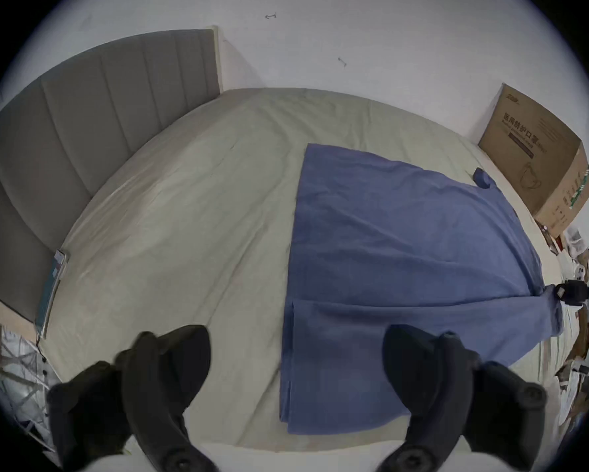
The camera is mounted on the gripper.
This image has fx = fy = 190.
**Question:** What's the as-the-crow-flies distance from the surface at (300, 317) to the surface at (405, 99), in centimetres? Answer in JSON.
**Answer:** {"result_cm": 106.7}

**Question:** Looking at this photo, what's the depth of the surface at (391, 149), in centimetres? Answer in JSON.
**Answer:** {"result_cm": 36.3}

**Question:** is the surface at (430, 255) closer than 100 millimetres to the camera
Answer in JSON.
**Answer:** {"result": false}

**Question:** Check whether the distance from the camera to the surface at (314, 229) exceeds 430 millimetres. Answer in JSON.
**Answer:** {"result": false}

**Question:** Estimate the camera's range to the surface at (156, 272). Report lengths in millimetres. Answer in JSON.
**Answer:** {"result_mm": 172}

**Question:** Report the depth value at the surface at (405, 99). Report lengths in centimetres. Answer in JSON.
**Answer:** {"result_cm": 67.3}

